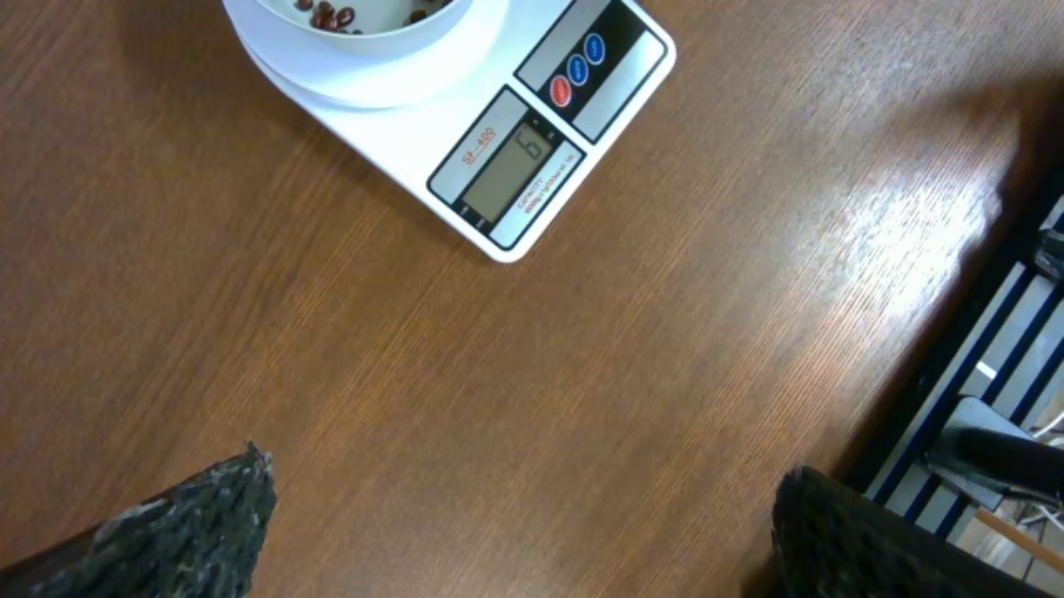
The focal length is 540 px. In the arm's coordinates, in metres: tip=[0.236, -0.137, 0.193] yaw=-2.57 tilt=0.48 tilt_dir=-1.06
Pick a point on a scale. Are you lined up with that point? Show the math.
Scale: pixel (486, 117)
Going straight down, the gripper lands at: (518, 369)
Error right in the image ~ -0.019 m
Error up in the image ~ 0.131 m
Image right, in the arm's axes = (cos(yaw), sin(yaw)) = (cos(-2.57), sin(-2.57)) = (-0.841, -0.541)
Image up, in the arm's axes = (-sin(yaw), cos(yaw)) = (0.541, -0.841)
Move = error right * image right + error up * image up = -0.019 * (-0.841, -0.541) + 0.131 * (0.541, -0.841) = (0.087, -0.100) m
Goal = tip + move = (0.236, -0.137) + (0.087, -0.100) = (0.323, -0.237) m
Length of the move = sqrt(0.087**2 + (-0.100)**2) = 0.133 m
Lined up (within 0.02 m)? 0.133 >= 0.02, so no
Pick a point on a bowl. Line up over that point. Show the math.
Bowl: pixel (393, 35)
Going straight down, the gripper lands at: (518, 369)
Error right in the image ~ -0.053 m
Error up in the image ~ 0.141 m
Image right, in the arm's axes = (cos(yaw), sin(yaw)) = (cos(-2.57), sin(-2.57)) = (-0.841, -0.541)
Image up, in the arm's axes = (-sin(yaw), cos(yaw)) = (0.541, -0.841)
Move = error right * image right + error up * image up = -0.053 * (-0.841, -0.541) + 0.141 * (0.541, -0.841) = (0.121, -0.090) m
Goal = tip + move = (0.236, -0.137) + (0.121, -0.090) = (0.357, -0.227) m
Length of the move = sqrt(0.121**2 + (-0.090)**2) = 0.151 m
Lined up before the move (within 0.02 m)? 0.151 >= 0.02, so no
